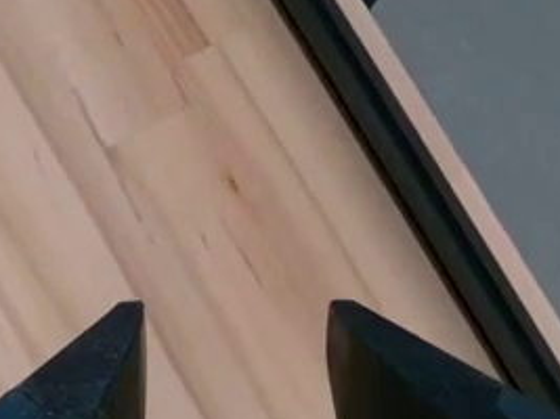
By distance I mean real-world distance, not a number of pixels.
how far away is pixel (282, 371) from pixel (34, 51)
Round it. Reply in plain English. A straight line from pixel (34, 51) to pixel (282, 371) would be 0.20m long.
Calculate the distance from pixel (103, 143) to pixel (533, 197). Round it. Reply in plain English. The vector from pixel (103, 143) to pixel (533, 197) has a length of 1.19m.
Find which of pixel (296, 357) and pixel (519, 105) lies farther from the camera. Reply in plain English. Of pixel (296, 357) and pixel (519, 105), the one farther from the camera is pixel (519, 105).
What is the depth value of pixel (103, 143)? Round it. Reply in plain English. Pixel (103, 143) is at a depth of 0.32m.
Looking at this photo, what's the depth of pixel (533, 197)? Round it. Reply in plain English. The z-distance from the camera to pixel (533, 197) is 1.37m.
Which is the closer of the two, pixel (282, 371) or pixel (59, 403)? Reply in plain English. Comparing pixel (282, 371) and pixel (59, 403), the smaller distance from the camera belongs to pixel (59, 403).
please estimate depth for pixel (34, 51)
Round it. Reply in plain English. The image puts pixel (34, 51) at a depth of 0.32m.
